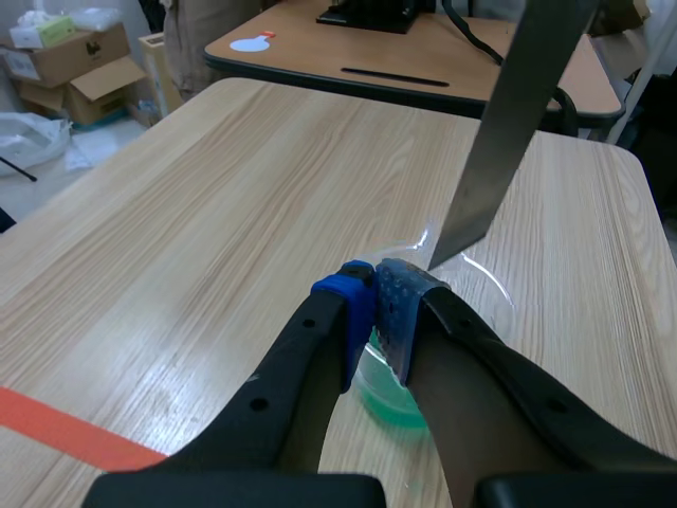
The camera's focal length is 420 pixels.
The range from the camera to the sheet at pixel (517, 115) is 14.4 cm.
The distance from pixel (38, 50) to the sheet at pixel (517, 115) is 222.6 cm.
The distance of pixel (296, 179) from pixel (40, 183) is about 174.5 cm.
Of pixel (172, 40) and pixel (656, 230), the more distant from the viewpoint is pixel (172, 40).
